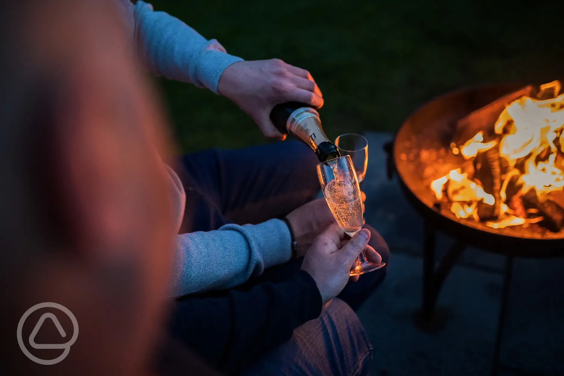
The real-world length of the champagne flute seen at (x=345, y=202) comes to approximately 19 cm.
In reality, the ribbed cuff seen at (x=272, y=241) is 8 cm wide.
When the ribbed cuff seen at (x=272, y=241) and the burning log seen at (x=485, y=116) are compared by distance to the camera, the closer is the ribbed cuff.
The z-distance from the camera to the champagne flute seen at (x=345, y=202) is 104 cm.
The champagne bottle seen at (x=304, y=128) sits 108 cm from the camera.
